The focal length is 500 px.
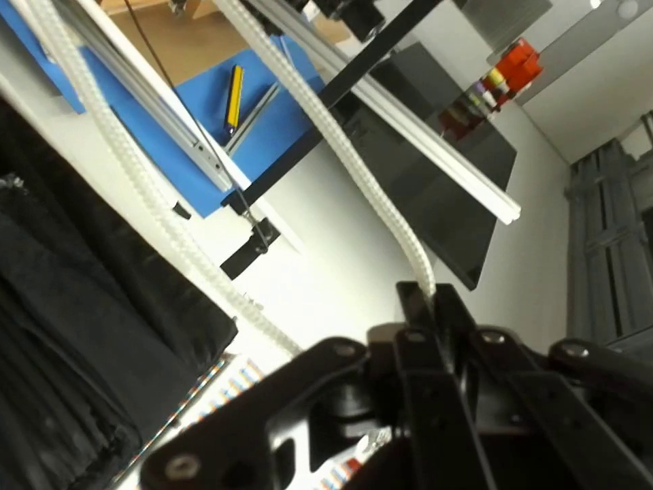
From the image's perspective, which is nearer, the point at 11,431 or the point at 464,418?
the point at 464,418

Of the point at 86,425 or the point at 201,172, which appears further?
the point at 201,172

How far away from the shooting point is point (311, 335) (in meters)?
1.558

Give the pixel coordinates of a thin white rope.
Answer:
[370,184]

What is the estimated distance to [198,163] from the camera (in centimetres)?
148.9

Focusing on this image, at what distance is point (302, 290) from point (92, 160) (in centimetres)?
73.3

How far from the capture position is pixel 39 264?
2.851ft

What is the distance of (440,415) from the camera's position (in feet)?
0.295

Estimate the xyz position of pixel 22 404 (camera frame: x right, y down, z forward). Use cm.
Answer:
(-50.2, 26.4, 83.3)

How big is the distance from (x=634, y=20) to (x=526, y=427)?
13.385 ft

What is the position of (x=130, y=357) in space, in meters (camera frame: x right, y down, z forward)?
(-0.371, 0.214, 0.955)

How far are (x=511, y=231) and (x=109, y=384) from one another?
8.408ft

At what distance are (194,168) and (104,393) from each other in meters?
0.791

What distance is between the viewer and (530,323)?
8.622 ft

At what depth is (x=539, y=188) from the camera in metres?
3.571

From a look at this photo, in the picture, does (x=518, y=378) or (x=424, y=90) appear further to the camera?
(x=424, y=90)

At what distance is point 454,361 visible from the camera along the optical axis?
0.137 meters

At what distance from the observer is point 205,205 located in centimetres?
147.8
